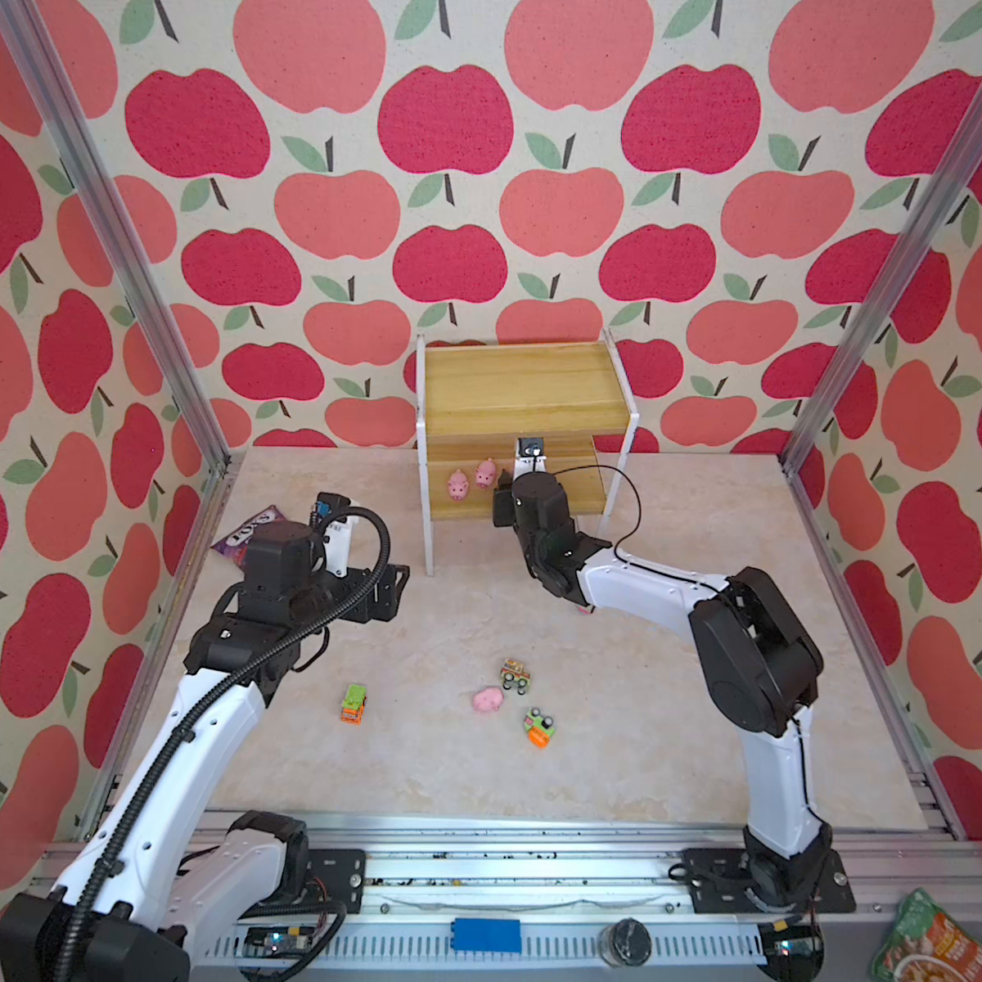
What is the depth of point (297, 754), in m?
0.861
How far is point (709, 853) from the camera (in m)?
0.769
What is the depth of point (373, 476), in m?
1.204
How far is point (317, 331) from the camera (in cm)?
105.7
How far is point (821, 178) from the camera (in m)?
0.872
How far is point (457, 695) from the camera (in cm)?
91.6
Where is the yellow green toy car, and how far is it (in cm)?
(514, 675), 90.3 cm
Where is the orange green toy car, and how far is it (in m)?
(353, 707), 0.878 m
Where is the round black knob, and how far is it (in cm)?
(626, 943), 62.8 cm
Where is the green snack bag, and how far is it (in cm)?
(927, 943), 70.0 cm
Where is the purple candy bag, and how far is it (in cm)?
(235, 544), 106.2 cm
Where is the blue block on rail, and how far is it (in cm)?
(466, 934), 70.3 cm
